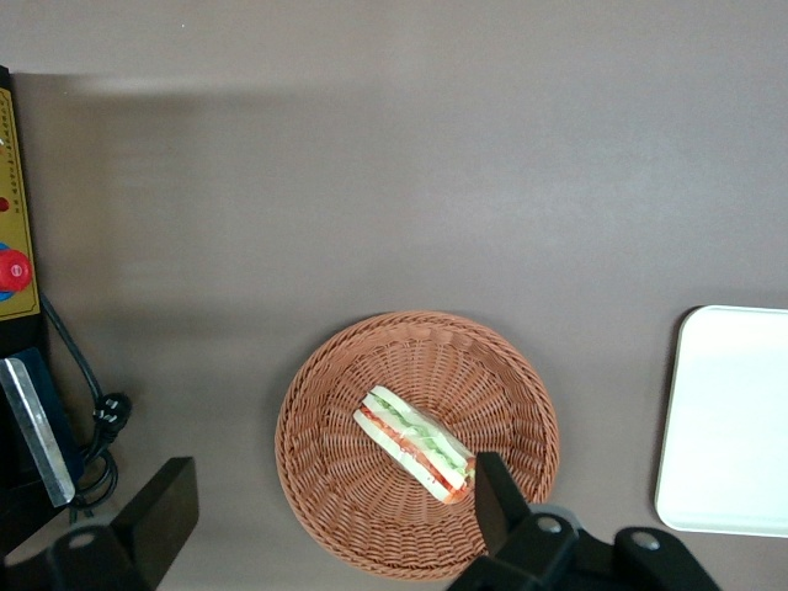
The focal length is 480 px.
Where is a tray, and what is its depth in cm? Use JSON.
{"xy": [728, 420], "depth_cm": 54.0}
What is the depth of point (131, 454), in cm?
55.6
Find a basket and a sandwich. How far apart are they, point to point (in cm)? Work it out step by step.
Basket: pixel (368, 542), depth ≈ 52.5 cm
Sandwich: pixel (415, 443), depth ≈ 45.9 cm
Gap in the image plane ≈ 13.8 cm
Depth gap = 52.5 − 45.9 = 6.6 cm
Total distance = √(gap in the image plane² + depth gap²) = √(13.8² + 6.6²) = 15.3 cm
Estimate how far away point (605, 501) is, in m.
0.559
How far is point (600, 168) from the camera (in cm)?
51.0
